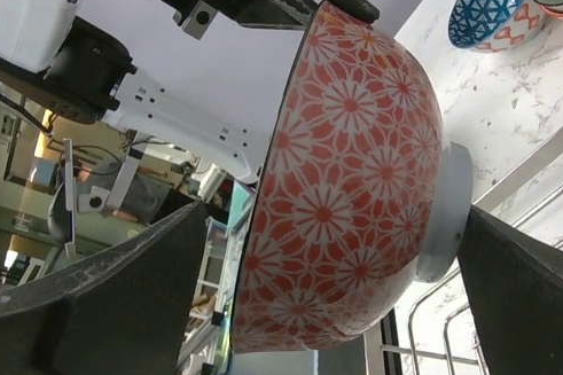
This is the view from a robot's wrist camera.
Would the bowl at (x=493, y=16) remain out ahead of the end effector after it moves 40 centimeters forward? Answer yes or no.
No.

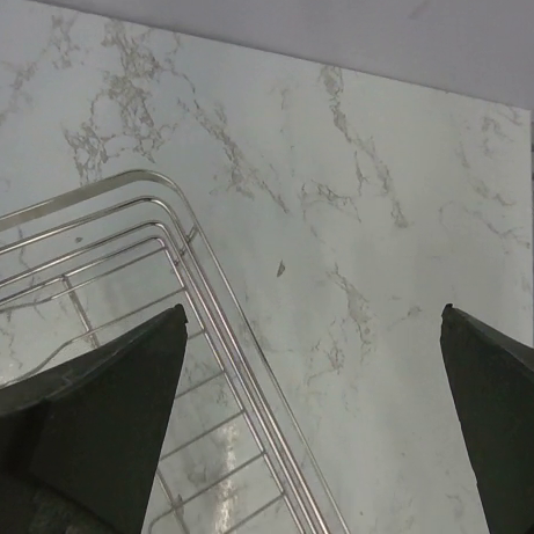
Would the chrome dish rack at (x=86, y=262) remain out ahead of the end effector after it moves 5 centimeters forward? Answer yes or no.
Yes.

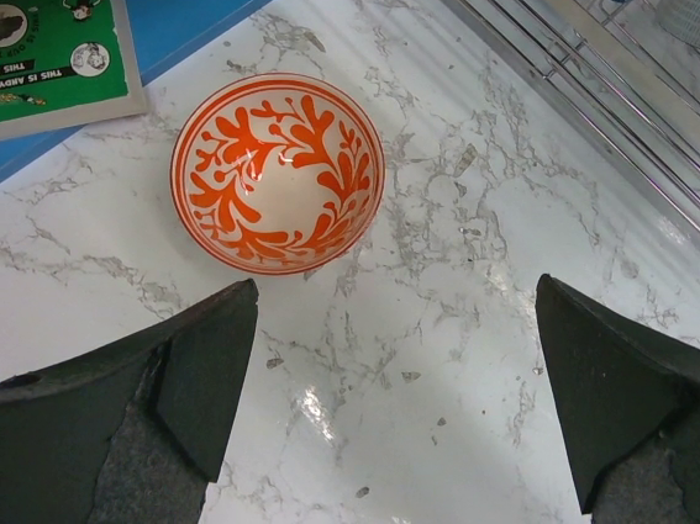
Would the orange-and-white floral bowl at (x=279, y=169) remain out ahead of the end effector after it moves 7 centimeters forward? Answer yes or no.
Yes.

